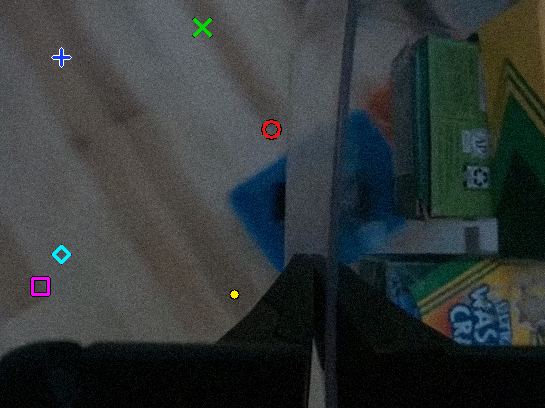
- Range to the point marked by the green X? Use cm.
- 40.9 cm
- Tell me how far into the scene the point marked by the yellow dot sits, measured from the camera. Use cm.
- 37.1 cm
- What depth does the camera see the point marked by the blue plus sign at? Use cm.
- 38.7 cm
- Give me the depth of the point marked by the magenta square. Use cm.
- 35.2 cm
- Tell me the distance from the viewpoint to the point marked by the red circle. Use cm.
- 40.0 cm
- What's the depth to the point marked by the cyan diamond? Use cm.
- 35.8 cm
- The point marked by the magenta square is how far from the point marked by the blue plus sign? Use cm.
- 23.5 cm
